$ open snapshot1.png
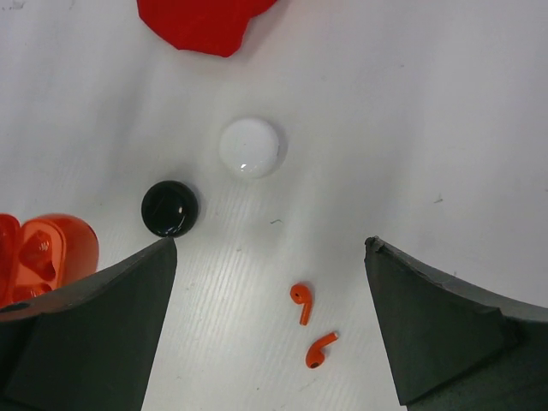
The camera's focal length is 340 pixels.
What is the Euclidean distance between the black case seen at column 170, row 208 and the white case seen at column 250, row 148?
82mm
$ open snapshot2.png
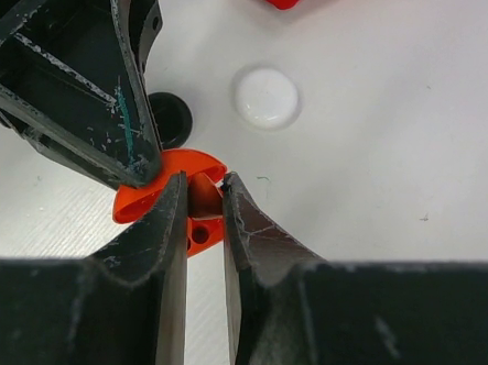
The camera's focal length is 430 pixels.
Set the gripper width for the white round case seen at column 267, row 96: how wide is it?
50mm
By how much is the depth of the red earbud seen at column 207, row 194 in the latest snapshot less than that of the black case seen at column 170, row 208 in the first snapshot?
126mm
